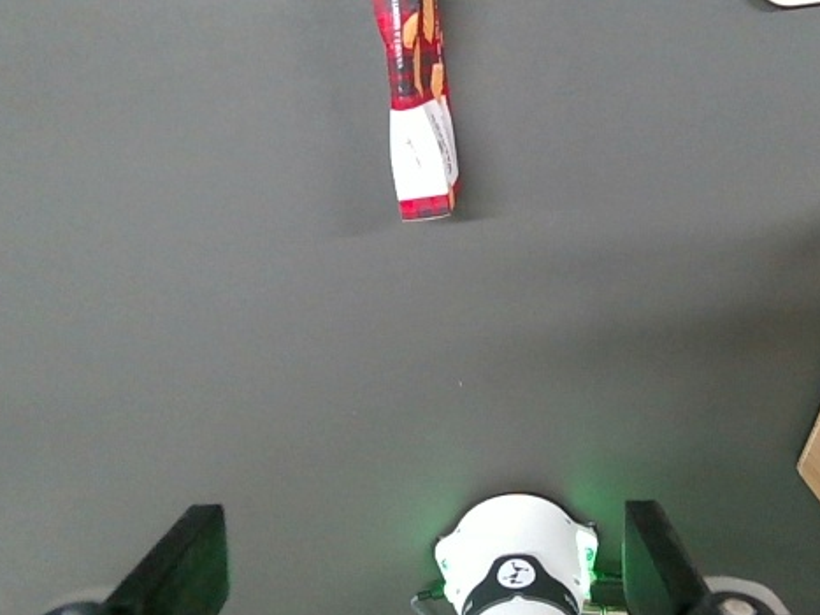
Operator: am i left of the box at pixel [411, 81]
(A) Yes (B) No
Robot: (B) No
Operator: As viewed from the wrist camera, by how much is the box above or below the gripper's line?
(A) 15 cm up (B) 15 cm down
Robot: (A) 15 cm up
Operator: find the forward offset of the box from the fingertips along the gripper's axis
(A) 39 cm (B) 21 cm
Robot: (A) 39 cm
